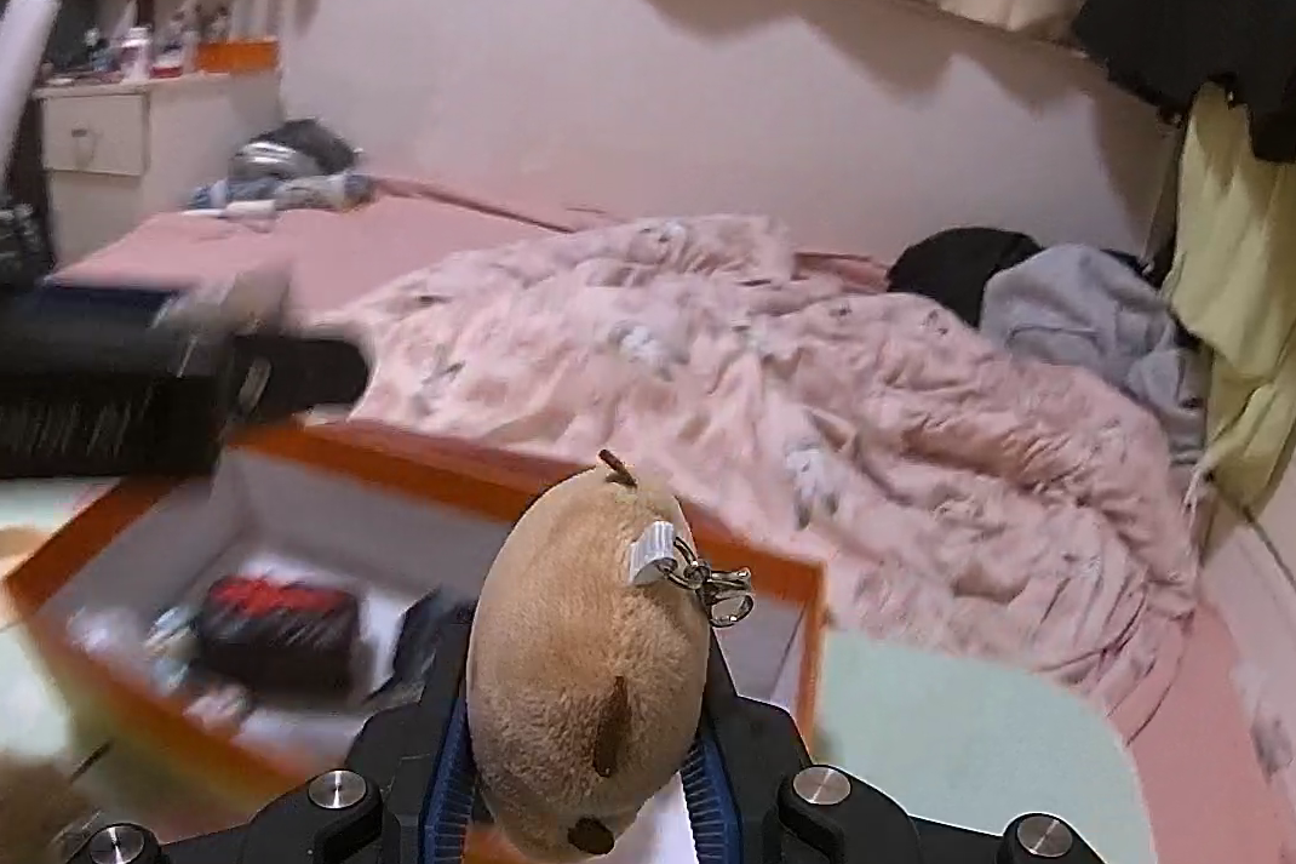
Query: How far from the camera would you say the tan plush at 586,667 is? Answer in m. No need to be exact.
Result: Maybe 0.08 m.
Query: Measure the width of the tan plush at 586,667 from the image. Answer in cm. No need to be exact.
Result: Close to 3 cm.
